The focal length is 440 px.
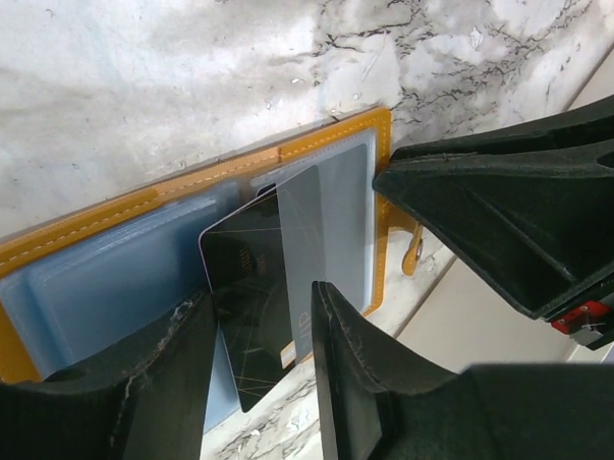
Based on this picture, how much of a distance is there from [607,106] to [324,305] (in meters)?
0.13

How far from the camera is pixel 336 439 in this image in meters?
0.09

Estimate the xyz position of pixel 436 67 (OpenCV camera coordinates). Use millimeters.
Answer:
(56, -71, 195)

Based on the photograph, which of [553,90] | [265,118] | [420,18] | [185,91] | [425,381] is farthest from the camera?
[553,90]

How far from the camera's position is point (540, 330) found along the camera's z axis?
227 millimetres

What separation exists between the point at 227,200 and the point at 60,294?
55 mm

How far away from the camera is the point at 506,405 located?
0.108 ft

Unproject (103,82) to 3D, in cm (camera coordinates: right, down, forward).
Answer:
(-5.1, -3.7, 10.8)

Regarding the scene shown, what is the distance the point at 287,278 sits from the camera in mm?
163

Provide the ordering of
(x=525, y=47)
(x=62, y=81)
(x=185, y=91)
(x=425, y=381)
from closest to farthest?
1. (x=425, y=381)
2. (x=62, y=81)
3. (x=185, y=91)
4. (x=525, y=47)

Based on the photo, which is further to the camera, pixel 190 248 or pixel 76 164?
pixel 190 248

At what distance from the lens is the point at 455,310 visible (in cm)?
25.4

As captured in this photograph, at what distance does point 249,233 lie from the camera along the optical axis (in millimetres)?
141

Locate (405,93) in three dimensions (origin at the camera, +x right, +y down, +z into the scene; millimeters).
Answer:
(41, -57, 187)

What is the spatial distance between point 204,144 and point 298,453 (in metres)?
0.19

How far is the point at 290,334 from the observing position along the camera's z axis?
175 millimetres

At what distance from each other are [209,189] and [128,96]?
36mm

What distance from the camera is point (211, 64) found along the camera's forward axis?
0.410ft

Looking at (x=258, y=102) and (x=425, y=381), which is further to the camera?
(x=258, y=102)

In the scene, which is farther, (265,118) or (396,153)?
(396,153)

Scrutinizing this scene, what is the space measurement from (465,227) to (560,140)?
44mm

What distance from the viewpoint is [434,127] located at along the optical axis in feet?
0.69

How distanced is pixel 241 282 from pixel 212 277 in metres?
0.01
